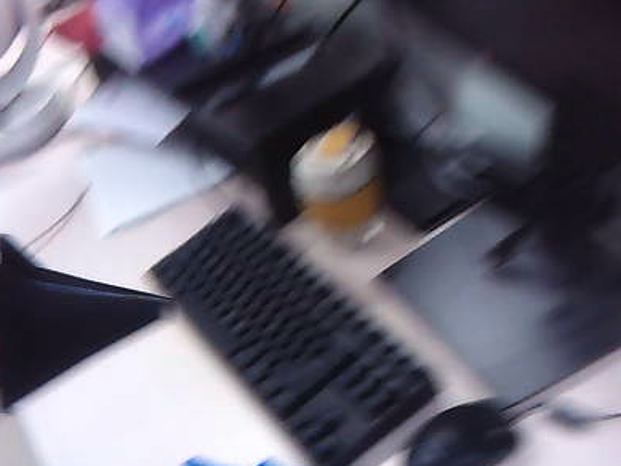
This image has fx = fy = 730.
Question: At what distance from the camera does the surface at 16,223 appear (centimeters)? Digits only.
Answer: 103.0

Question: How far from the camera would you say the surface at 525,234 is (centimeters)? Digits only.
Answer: 74.0

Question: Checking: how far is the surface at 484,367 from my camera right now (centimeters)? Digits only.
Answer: 66.5

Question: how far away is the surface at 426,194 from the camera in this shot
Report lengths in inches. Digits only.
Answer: 34.7

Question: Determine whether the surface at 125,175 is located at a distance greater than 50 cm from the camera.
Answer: yes

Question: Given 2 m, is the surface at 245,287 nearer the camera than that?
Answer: yes

